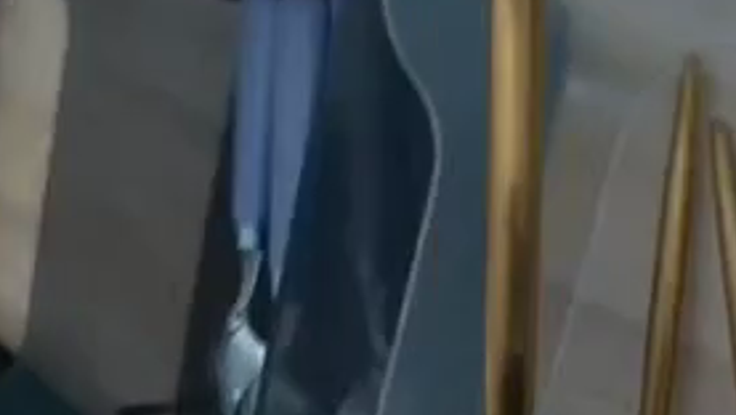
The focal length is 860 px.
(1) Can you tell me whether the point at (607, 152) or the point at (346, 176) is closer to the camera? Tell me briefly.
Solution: The point at (346, 176) is in front.
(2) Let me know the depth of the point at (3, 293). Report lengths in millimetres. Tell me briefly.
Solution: 401 millimetres from the camera.
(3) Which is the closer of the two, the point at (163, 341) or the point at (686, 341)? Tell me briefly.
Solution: The closer one is the point at (686, 341).
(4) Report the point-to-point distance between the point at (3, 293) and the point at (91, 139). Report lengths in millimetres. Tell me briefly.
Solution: About 165 millimetres, straight-line.
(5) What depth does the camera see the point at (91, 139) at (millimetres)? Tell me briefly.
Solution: 270 millimetres, roughly.
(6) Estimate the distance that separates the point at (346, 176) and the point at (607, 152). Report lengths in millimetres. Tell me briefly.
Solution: Roughly 72 millimetres.
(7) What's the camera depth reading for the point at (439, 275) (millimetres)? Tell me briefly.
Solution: Estimated at 176 millimetres.
